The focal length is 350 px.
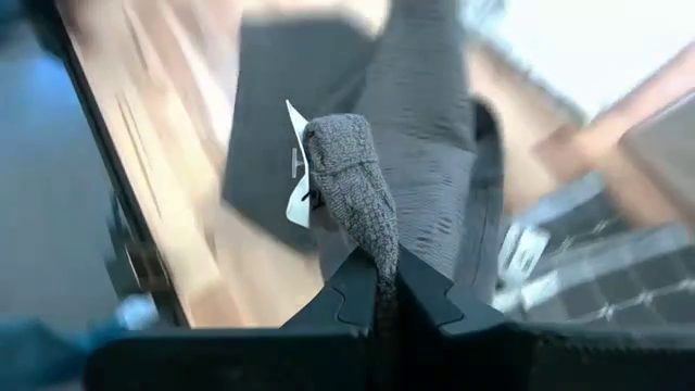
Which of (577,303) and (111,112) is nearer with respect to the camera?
(577,303)

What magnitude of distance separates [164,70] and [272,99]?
16.6 centimetres

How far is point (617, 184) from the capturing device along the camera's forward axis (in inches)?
13.86

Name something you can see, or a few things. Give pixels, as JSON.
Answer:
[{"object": "white label", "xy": [298, 206]}]

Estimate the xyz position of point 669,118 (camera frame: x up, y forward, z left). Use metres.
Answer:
(0.067, 0.299, -0.276)

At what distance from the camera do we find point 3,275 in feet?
1.369

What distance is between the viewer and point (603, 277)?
1.053 feet

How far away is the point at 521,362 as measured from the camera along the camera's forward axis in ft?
0.120

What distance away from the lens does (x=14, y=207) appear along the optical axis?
1.450 ft

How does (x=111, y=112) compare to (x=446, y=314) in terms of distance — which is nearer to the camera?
(x=446, y=314)

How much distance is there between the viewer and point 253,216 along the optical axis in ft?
1.304

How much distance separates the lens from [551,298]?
318 millimetres

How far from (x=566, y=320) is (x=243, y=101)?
0.421 meters

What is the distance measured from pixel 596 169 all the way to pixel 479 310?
37.9cm

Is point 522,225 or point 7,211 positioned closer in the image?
point 522,225

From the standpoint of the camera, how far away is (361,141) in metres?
0.105

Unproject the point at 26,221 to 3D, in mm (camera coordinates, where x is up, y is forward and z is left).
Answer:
(-30, 434, 401)

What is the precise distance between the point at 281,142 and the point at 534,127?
0.932ft
